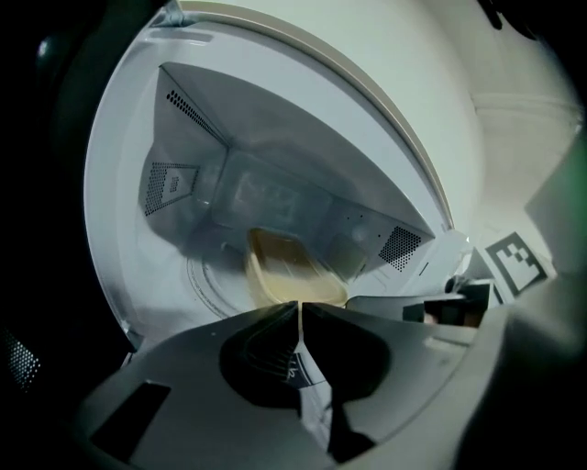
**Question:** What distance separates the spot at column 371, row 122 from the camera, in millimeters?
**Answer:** 57 mm

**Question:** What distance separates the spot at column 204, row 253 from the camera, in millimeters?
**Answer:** 187 mm

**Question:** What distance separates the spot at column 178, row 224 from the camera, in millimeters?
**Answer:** 170 mm

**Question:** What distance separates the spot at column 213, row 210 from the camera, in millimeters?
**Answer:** 282 mm

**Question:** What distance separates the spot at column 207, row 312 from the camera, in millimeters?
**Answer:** 113 mm

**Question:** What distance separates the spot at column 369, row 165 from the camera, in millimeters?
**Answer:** 76 mm

